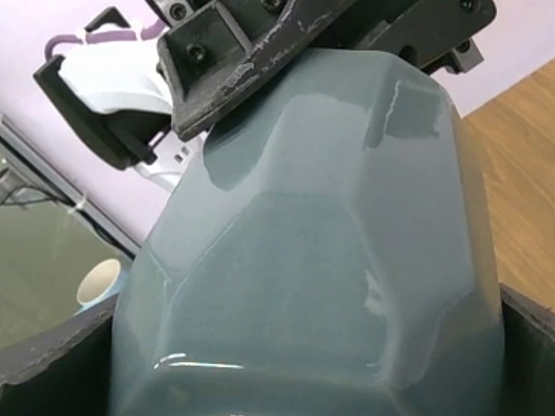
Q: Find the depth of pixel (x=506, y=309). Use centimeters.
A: Somewhere near 12.1 centimeters.
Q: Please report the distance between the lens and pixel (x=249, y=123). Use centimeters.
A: Around 13.9 centimeters.
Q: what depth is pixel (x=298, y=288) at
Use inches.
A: About 3.8 inches from the camera.
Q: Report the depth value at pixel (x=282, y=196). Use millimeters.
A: It's 108 millimeters away.
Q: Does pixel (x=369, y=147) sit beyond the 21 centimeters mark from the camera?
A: no
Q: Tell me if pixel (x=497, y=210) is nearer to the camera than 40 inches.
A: yes
